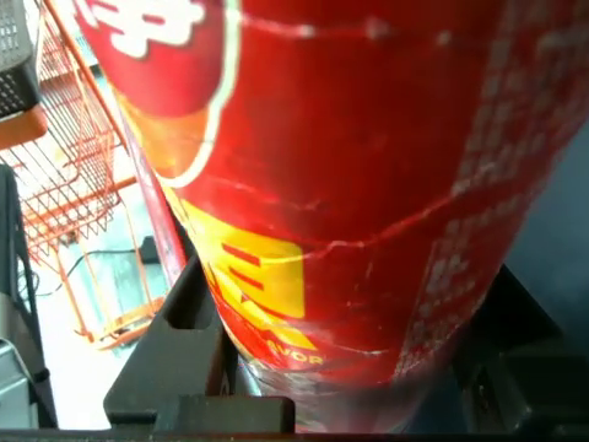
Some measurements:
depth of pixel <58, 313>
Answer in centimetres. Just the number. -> 117.7
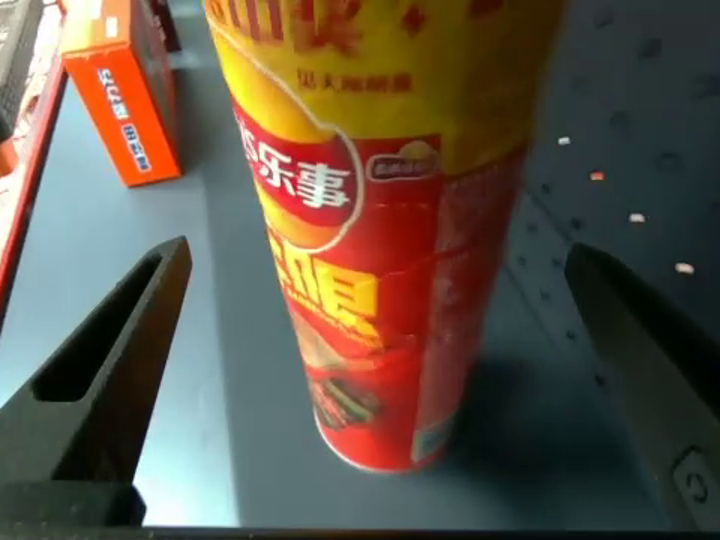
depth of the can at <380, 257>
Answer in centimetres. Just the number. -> 10.6
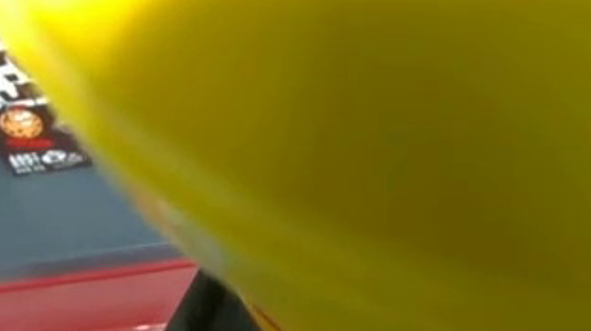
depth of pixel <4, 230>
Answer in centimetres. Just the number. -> 36.2
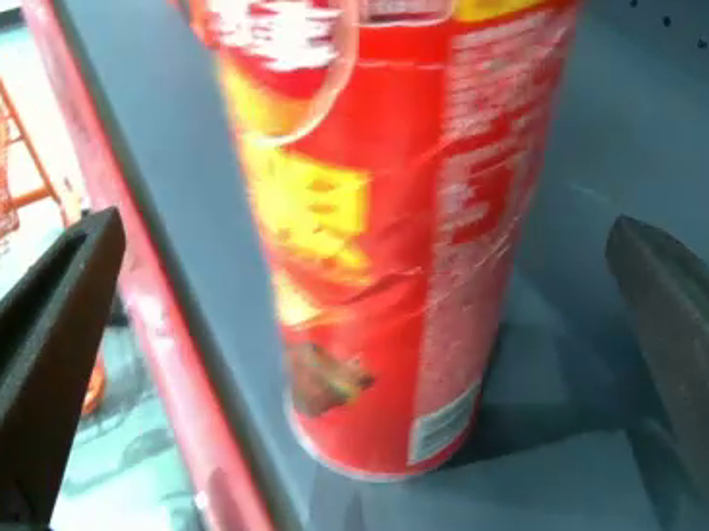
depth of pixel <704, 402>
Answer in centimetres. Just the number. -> 9.6
